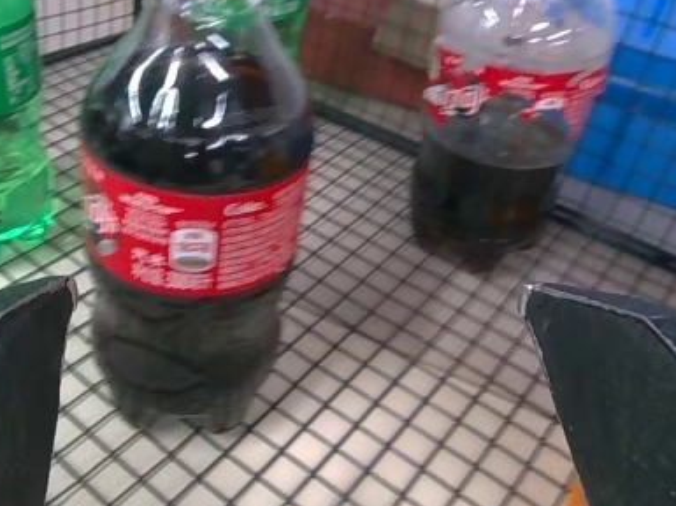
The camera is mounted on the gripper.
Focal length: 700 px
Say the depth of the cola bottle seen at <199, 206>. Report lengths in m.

0.181

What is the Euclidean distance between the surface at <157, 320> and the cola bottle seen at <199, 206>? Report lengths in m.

0.047

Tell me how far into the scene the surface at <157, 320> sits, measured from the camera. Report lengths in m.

0.208

